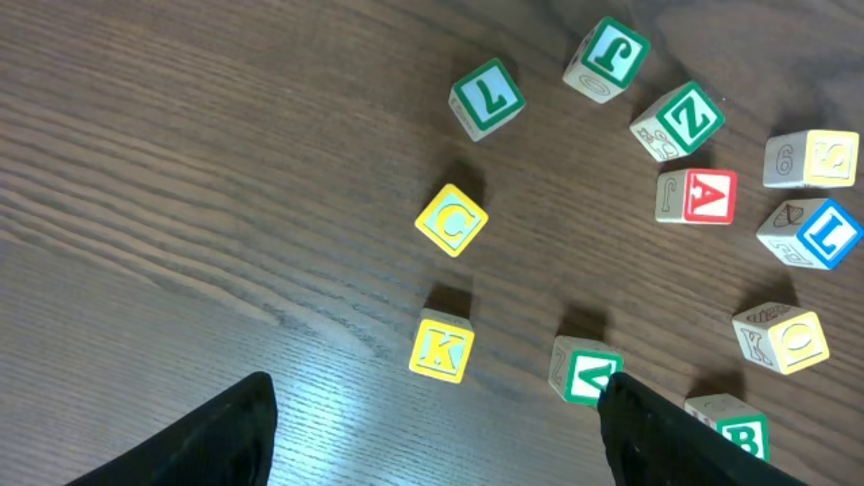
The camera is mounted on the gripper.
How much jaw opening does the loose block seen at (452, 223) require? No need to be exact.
3 cm.
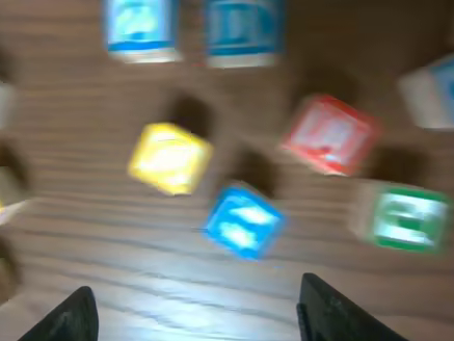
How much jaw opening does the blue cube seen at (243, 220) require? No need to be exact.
4 cm.
